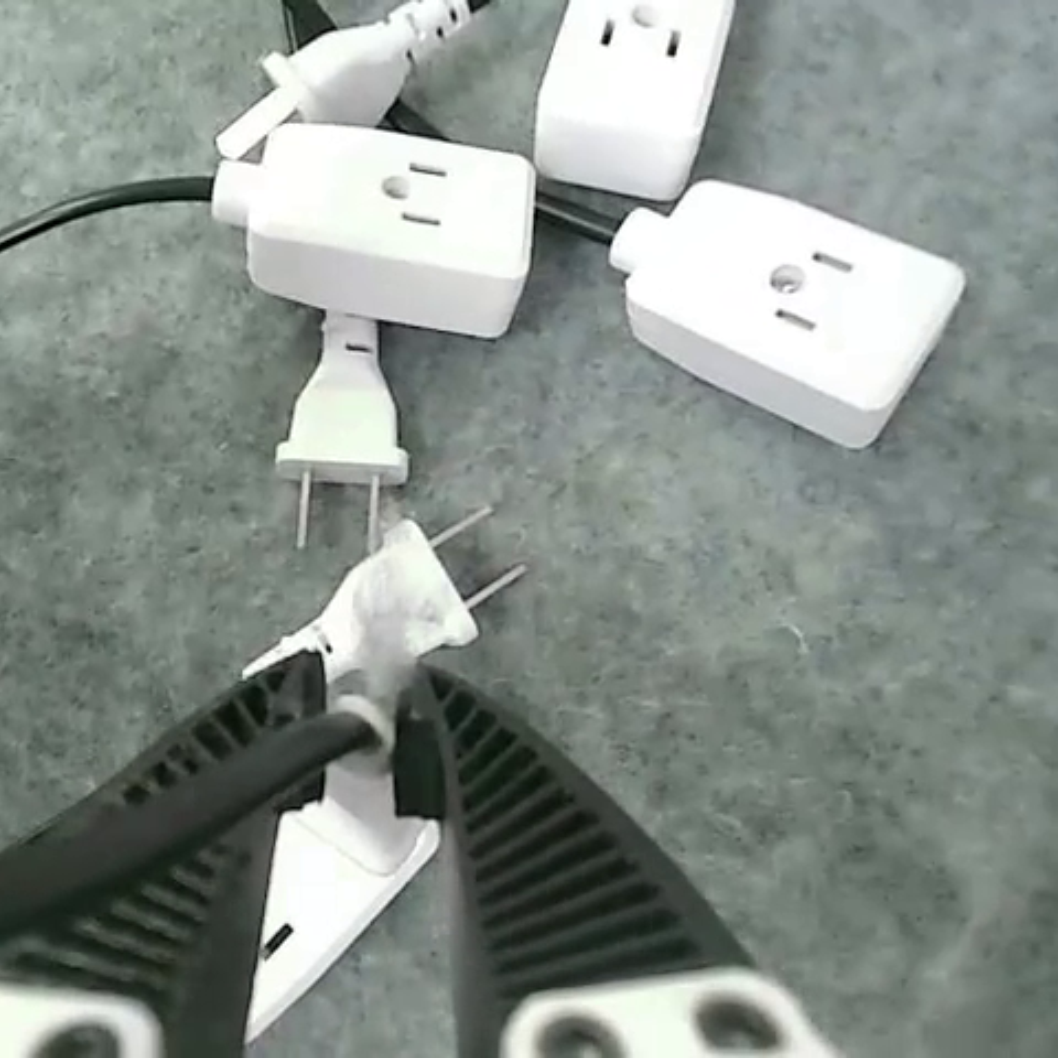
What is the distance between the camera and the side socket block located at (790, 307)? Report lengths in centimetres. about 16.7 centimetres
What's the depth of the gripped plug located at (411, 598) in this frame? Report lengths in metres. about 0.167 metres
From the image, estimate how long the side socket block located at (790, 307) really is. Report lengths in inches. about 2.2 inches
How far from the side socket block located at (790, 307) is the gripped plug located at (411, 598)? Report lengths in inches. about 3.1 inches
